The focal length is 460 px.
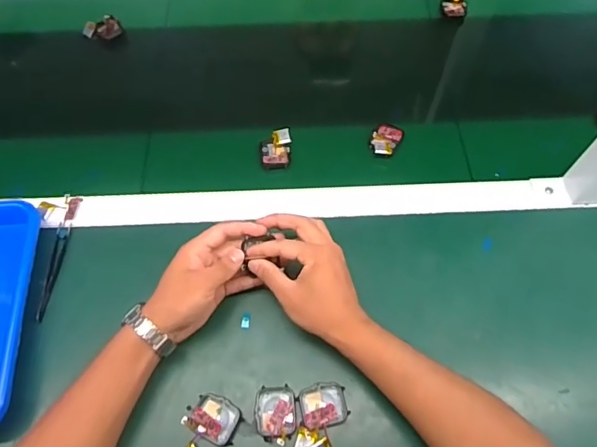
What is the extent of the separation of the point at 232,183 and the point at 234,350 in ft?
0.683

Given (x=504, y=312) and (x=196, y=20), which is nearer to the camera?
(x=504, y=312)

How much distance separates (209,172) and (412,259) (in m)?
0.270

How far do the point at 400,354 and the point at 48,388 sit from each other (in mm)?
359

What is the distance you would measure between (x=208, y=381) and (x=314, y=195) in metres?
0.243

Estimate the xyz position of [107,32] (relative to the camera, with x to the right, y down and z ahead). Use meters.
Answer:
(-0.283, -0.282, 0.688)

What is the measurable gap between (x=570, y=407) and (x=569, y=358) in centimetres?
4.9

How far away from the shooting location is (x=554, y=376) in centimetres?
46.6

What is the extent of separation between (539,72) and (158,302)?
1180 mm

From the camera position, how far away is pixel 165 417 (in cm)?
45.1

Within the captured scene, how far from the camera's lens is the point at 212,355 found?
0.476 metres

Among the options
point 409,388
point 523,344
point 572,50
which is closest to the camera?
point 409,388

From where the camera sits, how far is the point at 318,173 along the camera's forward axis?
0.580 m

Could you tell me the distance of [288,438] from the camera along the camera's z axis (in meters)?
0.437

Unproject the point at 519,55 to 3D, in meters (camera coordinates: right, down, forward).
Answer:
(0.583, -0.444, 1.226)

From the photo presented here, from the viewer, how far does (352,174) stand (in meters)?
0.581

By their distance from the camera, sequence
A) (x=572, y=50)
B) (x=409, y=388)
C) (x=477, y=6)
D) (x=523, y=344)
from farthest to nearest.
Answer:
(x=572, y=50), (x=477, y=6), (x=523, y=344), (x=409, y=388)

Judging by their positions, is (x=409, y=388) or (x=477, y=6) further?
(x=477, y=6)

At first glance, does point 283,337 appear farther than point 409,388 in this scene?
Yes

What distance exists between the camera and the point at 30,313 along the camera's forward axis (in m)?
0.478

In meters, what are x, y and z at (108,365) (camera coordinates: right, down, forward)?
(-0.172, 0.128, 0.420)

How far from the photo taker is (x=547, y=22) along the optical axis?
45.60 inches

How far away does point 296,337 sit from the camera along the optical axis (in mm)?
486
